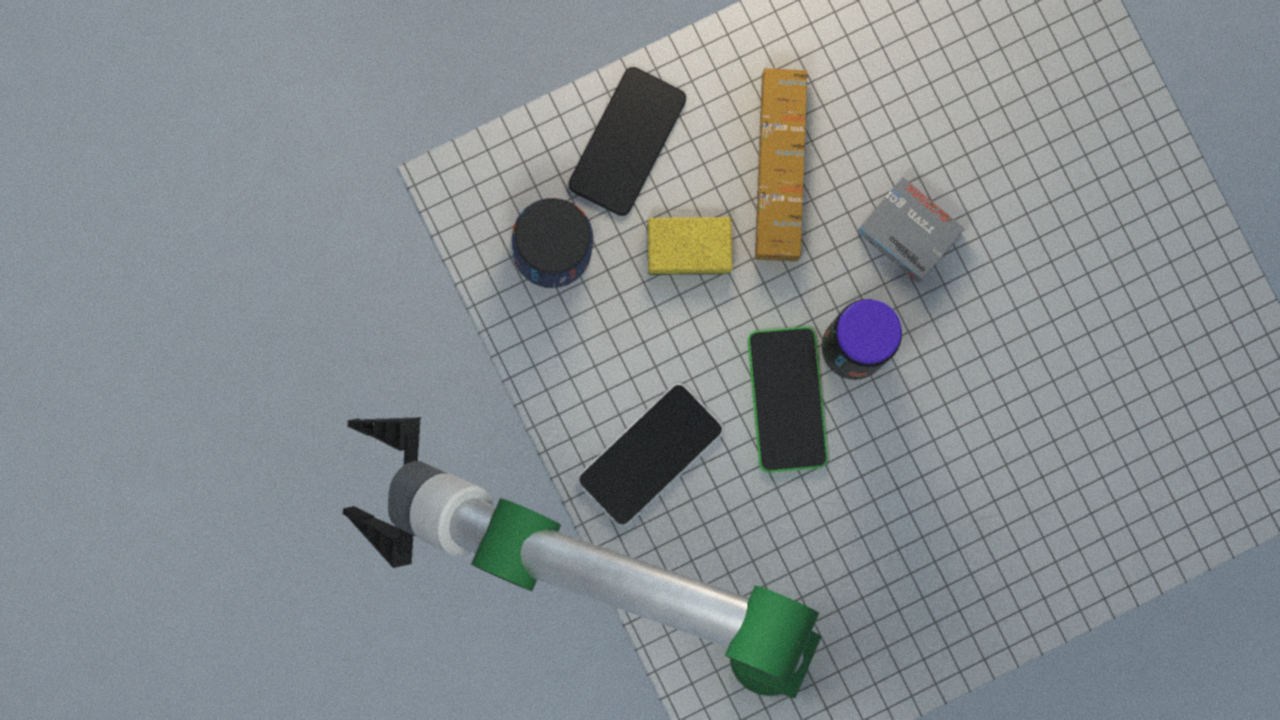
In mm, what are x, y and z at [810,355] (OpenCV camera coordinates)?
(180, -5, 3074)

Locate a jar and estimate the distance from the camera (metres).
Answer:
(861, 339), 2.935 metres

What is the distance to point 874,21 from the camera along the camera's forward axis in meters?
3.125

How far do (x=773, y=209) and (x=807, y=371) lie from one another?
0.571 feet

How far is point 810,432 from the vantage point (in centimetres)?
306.5

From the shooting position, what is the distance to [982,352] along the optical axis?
3090mm

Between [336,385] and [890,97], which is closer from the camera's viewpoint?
[890,97]

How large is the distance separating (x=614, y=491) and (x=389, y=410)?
93.7cm

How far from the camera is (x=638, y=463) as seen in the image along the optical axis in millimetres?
3055

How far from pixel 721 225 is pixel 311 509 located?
105.5 centimetres

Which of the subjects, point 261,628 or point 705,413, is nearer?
point 705,413

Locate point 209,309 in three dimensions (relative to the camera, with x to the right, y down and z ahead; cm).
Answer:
(-58.1, -6.8, 393.8)

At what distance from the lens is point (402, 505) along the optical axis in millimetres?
2793

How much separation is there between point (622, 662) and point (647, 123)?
104.4 cm

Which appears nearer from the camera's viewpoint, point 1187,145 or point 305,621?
point 1187,145

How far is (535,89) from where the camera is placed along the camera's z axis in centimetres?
398.8

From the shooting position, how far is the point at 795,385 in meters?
3.070

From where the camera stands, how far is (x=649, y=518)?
3.057 meters
